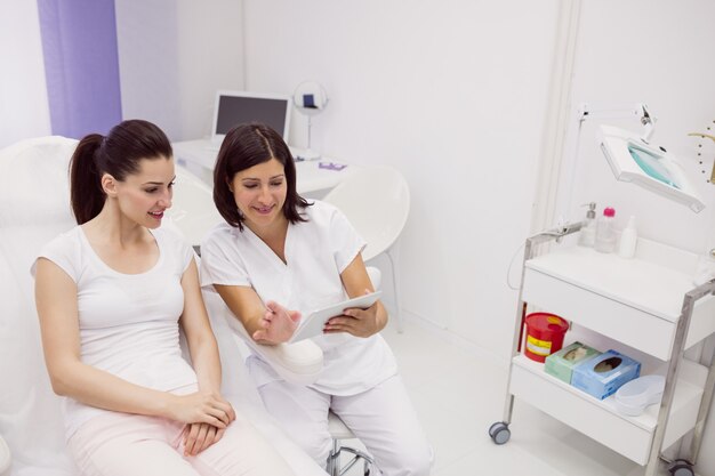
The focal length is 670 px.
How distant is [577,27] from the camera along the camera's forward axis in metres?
2.21

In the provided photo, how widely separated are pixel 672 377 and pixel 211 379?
1196mm

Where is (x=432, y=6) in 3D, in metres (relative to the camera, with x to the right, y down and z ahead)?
(0.30, -0.92, 2.67)

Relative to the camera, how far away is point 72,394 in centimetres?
132

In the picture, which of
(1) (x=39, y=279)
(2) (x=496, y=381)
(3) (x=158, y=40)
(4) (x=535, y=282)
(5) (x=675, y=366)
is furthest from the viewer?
(3) (x=158, y=40)

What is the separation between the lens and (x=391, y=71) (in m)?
2.91

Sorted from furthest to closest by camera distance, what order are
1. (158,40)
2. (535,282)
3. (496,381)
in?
(158,40) → (496,381) → (535,282)

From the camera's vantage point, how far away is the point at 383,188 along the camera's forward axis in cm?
292

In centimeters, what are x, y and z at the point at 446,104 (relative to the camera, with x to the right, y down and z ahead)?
(36, -54, 270)

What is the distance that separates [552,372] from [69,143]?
1.54 m

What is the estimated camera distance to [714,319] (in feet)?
6.21

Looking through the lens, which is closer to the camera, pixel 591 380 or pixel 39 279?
pixel 39 279

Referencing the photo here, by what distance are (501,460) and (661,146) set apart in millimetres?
1112

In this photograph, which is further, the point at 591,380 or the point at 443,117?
the point at 443,117

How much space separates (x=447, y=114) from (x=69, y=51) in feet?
5.60

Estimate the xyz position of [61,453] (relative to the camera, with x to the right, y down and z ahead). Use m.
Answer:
(-0.65, 0.47, 1.47)

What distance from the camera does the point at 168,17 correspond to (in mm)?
3369

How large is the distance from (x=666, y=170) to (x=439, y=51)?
1.18 metres

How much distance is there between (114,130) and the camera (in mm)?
1412

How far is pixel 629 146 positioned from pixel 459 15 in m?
1.04

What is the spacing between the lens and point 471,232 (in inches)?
108

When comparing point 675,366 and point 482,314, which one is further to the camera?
point 482,314

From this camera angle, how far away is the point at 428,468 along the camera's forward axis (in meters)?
1.55
